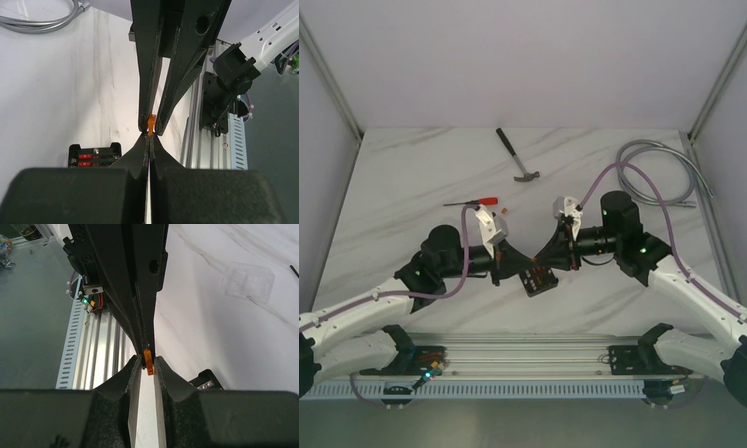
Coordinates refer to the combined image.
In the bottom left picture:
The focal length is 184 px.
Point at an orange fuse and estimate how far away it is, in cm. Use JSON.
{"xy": [148, 361], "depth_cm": 15.0}
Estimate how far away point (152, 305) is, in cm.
13.9
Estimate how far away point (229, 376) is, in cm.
32.8
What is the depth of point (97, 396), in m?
0.040
